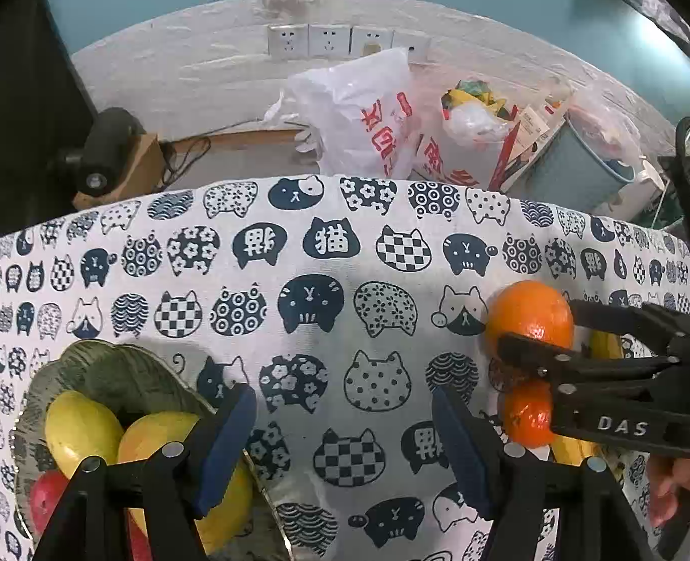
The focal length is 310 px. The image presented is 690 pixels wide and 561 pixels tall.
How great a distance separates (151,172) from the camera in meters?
0.65

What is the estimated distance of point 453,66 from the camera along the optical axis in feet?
1.79

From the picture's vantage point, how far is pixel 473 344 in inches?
7.74

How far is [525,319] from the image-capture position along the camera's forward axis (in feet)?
0.52

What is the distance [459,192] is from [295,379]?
0.597 feet

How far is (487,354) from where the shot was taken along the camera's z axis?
19.6cm

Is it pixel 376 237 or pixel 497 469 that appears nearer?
pixel 497 469

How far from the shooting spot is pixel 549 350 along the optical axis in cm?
12.2

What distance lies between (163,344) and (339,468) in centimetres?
14.4

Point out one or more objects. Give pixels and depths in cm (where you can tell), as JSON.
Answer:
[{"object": "grey bin", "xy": [576, 164], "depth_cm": 53.7}, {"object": "cardboard box", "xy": [140, 172], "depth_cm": 60.5}, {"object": "red fruit", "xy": [45, 498]}, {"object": "green leaf-shaped dish", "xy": [113, 370], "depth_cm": 16.9}]

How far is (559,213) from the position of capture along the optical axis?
234 mm

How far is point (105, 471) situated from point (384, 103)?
0.63m

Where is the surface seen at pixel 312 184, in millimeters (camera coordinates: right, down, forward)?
(-24, -69, 216)

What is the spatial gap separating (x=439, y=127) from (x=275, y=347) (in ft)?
1.77

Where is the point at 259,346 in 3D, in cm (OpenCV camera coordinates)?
(-5.1, 3.9, 17.8)

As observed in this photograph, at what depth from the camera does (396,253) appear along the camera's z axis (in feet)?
0.69

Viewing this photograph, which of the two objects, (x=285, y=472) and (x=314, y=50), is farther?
(x=314, y=50)
